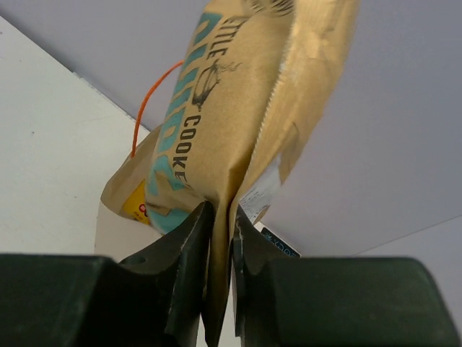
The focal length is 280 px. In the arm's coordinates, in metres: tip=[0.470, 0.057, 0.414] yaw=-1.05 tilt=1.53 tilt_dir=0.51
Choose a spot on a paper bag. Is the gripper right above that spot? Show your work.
Paper bag: at (263, 64)
Where the gripper would land: (219, 209)
Error right in the image ≈ -0.004 m
Error up in the image ≈ 0.052 m
Image right, in the arm's axes = (cos(yaw), sin(yaw)) = (cos(-1.05), sin(-1.05)) = (0.498, -0.867)
Image up, in the arm's axes = (-sin(yaw), cos(yaw)) = (0.867, 0.498)
Move = error right * image right + error up * image up = -0.004 * (0.498, -0.867) + 0.052 * (0.867, 0.498) = (0.043, 0.029) m
New position = tip + move = (0.470, 0.057) + (0.043, 0.029) = (0.513, 0.086) m
Length of the move = sqrt(0.043^2 + 0.029^2) = 0.052 m
Lined up (within 0.02 m)? 0.052 >= 0.02, so no
